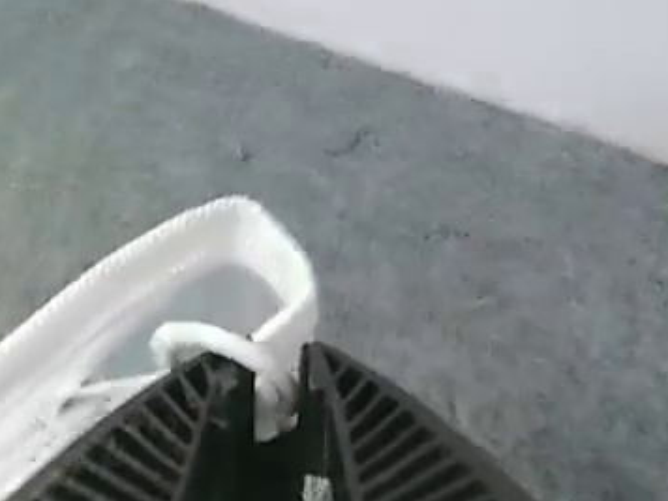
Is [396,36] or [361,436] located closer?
[361,436]

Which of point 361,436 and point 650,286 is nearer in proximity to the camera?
point 361,436

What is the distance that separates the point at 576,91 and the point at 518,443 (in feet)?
0.643

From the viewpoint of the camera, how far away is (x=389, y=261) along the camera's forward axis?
40.2 centimetres

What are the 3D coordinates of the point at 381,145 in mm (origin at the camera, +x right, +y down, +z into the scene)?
(25, -56, 446)

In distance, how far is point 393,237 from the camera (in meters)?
0.410

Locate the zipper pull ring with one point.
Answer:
(218,344)

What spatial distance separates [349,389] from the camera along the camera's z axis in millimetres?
122

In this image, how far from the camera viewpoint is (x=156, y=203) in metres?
0.420

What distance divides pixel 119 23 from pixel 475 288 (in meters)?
0.266

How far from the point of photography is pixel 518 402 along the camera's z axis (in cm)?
36.2

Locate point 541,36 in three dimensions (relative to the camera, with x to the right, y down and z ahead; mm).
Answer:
(106, -110, 427)

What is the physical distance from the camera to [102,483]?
98 mm

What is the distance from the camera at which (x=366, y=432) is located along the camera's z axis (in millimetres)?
110

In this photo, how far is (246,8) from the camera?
0.493 meters

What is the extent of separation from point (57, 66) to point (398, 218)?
216 mm

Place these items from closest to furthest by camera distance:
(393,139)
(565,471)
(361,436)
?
(361,436)
(565,471)
(393,139)

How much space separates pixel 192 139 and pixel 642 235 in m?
0.234
